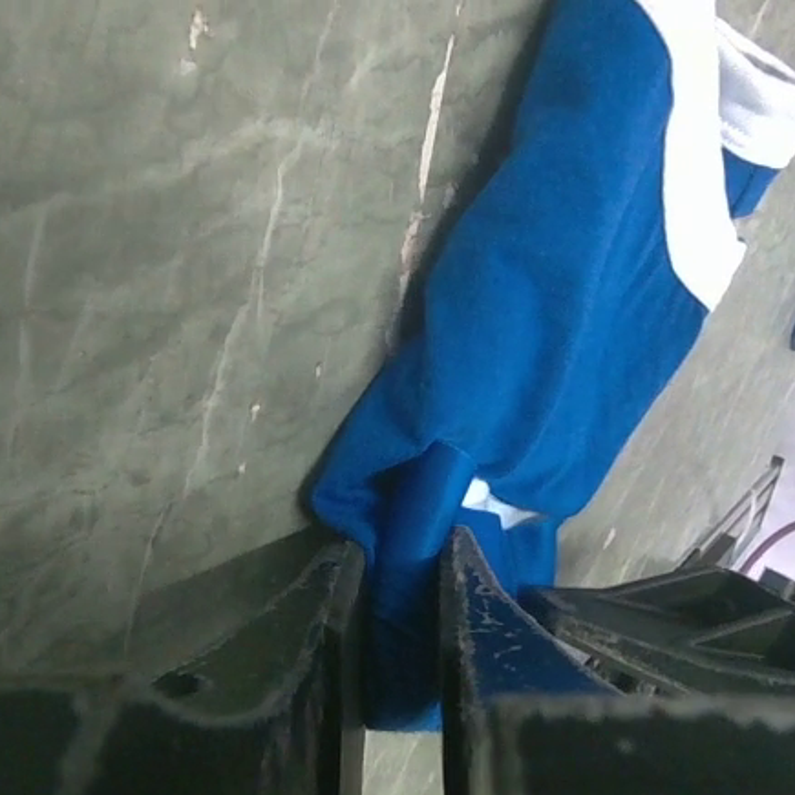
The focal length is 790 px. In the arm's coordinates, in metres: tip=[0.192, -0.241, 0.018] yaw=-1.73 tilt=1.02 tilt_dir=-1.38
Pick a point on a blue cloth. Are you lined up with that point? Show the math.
Blue cloth: at (505, 401)
Where the gripper would land if lowered straight down: (366, 516)
Gap right in the image ≈ 0.018 m
Gap up in the image ≈ 0.023 m
Image right, in the arm's axes = (cos(yaw), sin(yaw)) = (cos(-1.73), sin(-1.73)) = (-0.159, -0.987)
Image up, in the arm's axes = (-sin(yaw), cos(yaw)) = (0.987, -0.159)
Move = gap right · image right + gap up · image up = 0.018 · (-0.159, -0.987) + 0.023 · (0.987, -0.159) = (0.020, -0.021) m
Target = tip + move = (0.192, -0.241) + (0.020, -0.021) = (0.212, -0.262) m
Length of the move = √(0.020² + (-0.021)²) = 0.029 m
Lined up (within 0.02 m)? 0.029 ≥ 0.02, so no
